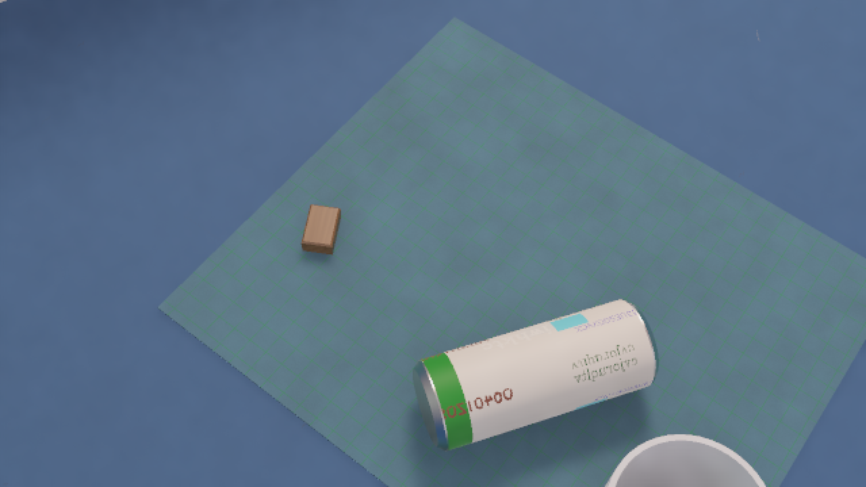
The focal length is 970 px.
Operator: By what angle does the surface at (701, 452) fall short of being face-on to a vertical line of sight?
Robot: 90 degrees
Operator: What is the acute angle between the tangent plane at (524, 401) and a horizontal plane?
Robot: 48 degrees
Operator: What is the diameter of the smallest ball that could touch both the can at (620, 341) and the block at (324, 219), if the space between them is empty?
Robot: 0.103 meters
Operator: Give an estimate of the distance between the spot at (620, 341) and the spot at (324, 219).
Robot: 0.205 meters
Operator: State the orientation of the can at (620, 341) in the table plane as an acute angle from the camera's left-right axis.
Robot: 19 degrees
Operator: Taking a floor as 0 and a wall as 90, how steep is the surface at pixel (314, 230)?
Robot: 0 degrees
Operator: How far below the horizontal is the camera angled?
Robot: 60 degrees
